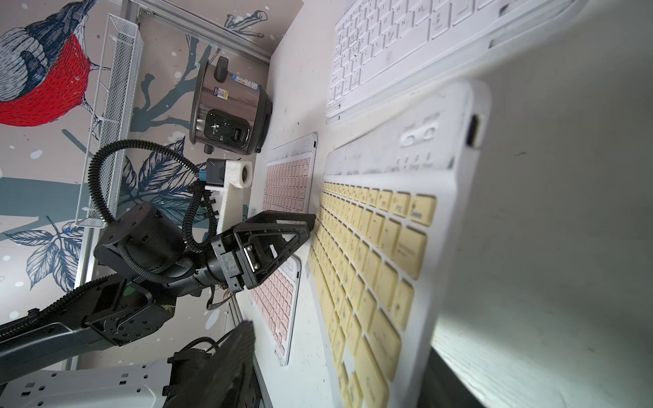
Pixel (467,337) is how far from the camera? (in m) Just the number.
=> 0.142
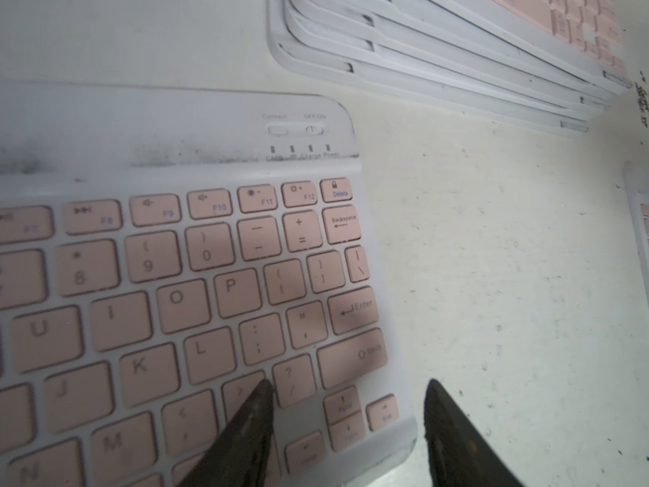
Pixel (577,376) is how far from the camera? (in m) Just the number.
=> 0.157
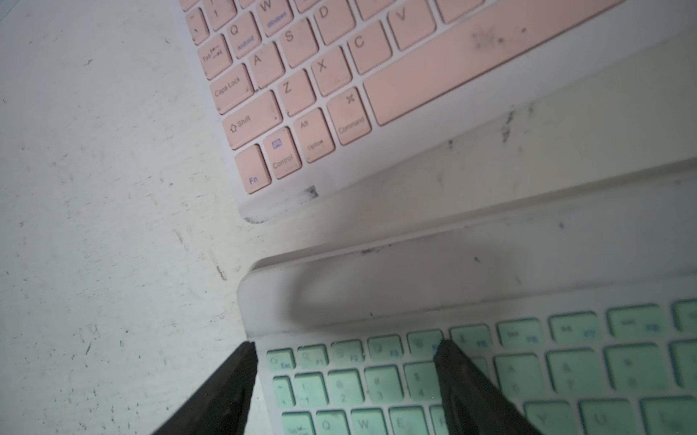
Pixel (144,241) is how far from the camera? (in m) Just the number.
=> 0.150
